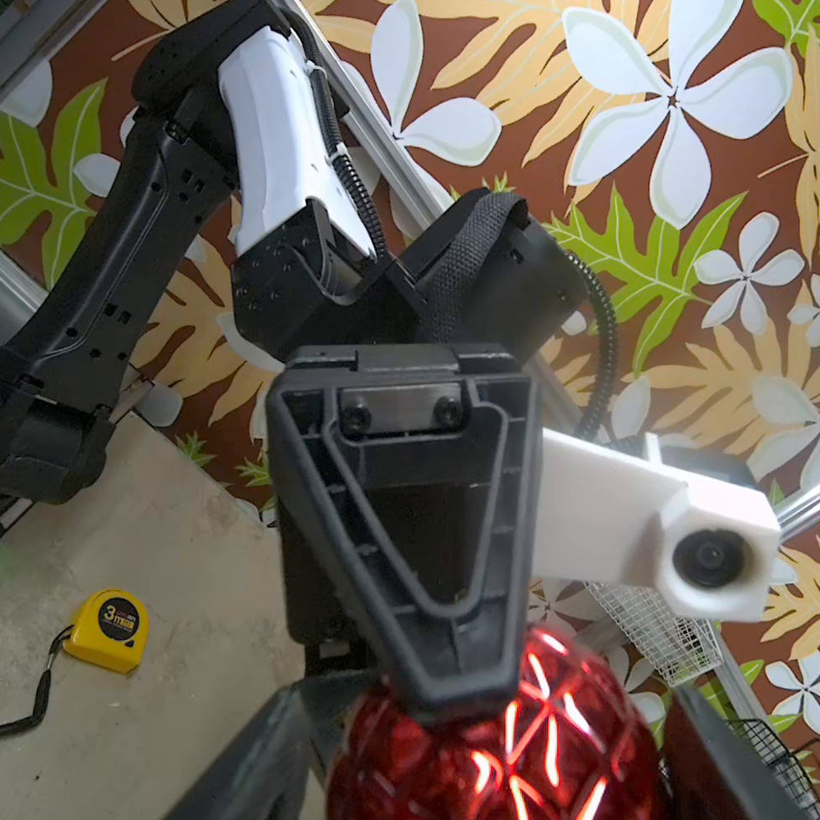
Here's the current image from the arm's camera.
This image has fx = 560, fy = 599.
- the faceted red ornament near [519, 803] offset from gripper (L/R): 0.4 cm to the right.
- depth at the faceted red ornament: 7.4 cm.
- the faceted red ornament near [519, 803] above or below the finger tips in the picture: Below.
